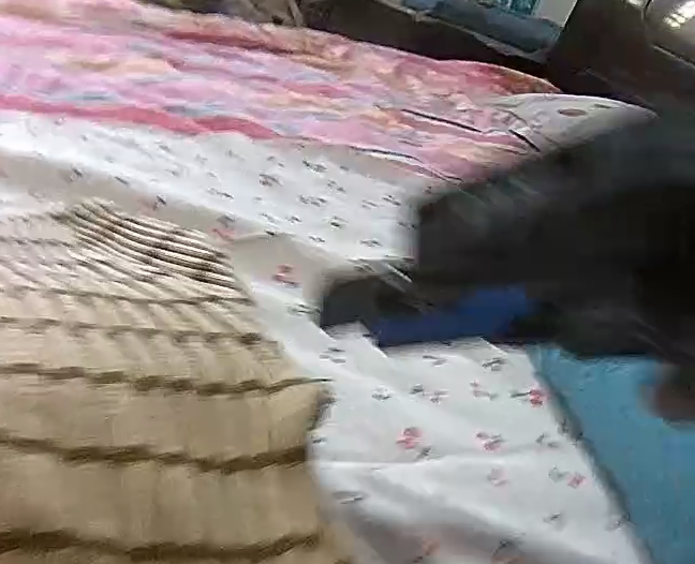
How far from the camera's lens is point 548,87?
138.3 centimetres

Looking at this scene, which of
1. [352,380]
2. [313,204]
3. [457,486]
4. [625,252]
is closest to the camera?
[625,252]

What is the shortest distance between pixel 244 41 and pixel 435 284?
0.816 metres

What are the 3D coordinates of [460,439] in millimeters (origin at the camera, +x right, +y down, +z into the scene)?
(52, 72, 360)

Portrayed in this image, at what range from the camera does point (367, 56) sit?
1179 mm

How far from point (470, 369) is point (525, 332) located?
0.595ft

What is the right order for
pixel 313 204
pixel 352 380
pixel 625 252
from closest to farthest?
pixel 625 252, pixel 352 380, pixel 313 204

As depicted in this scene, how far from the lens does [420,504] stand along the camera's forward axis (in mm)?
299

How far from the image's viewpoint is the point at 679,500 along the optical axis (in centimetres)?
29.2

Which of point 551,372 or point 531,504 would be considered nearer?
point 531,504

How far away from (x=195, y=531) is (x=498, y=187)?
110 mm

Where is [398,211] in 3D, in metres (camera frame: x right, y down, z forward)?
(0.039, -0.056, 0.627)

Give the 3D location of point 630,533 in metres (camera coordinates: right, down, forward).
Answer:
(0.129, 0.112, 0.334)

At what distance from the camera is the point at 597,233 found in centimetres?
16.5

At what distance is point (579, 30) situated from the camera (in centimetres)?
150.5

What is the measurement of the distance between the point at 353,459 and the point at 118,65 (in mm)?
538

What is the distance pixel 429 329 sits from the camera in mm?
241

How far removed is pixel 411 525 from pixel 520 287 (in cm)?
12.6

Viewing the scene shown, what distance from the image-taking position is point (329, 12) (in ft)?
6.255

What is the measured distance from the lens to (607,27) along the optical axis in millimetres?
1446

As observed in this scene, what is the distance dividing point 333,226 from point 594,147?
39.8 cm

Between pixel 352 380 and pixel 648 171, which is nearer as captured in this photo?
pixel 648 171

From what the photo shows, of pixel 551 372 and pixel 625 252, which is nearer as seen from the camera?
pixel 625 252
